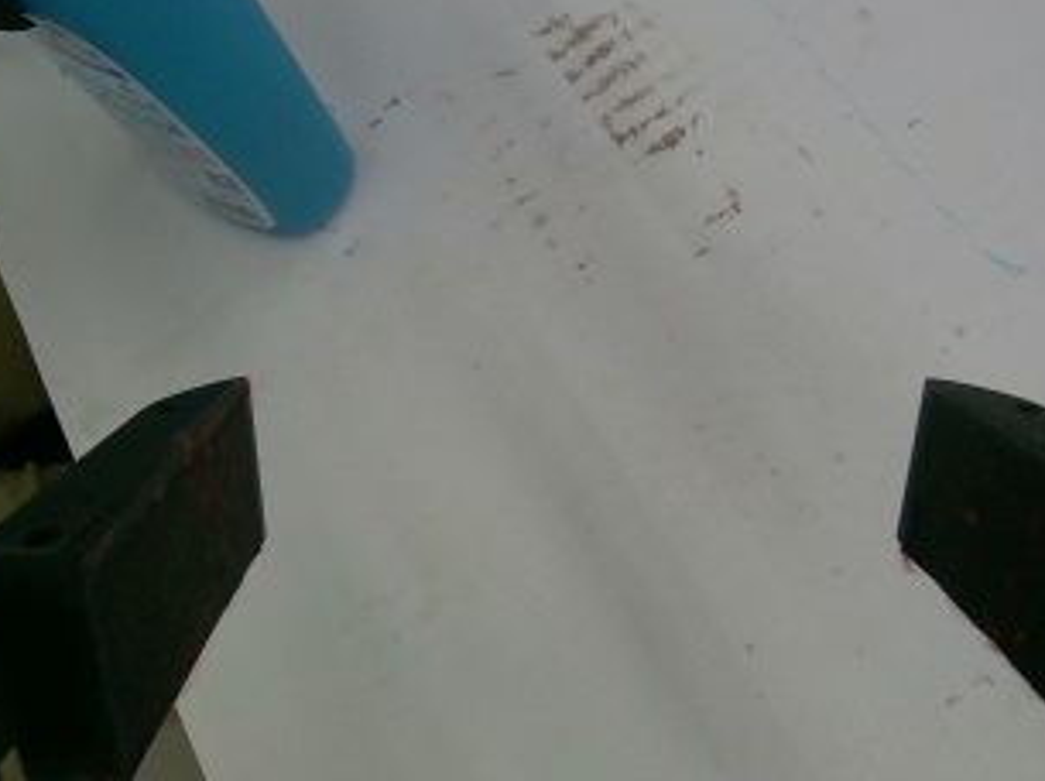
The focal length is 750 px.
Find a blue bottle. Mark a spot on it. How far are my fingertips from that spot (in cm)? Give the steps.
Where the fingertips would meet: pixel (567, 413), depth ~ 11.2 cm
Blue bottle: pixel (155, 32), depth ~ 16.3 cm
Forward = object depth - fingertip depth = 16.3 - 11.2 = 5.1 cm
Right of the fingertips ~ -8.7 cm
Down from the fingertips ~ -8.1 cm
Total distance = sqrt(forward**2 + right**2 + down**2) = sqrt(5.1**2 + (-8.7)**2 + (-8.1)**2) = 12.9 cm
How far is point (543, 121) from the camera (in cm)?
25.1
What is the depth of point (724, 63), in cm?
24.9
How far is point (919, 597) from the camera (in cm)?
20.0
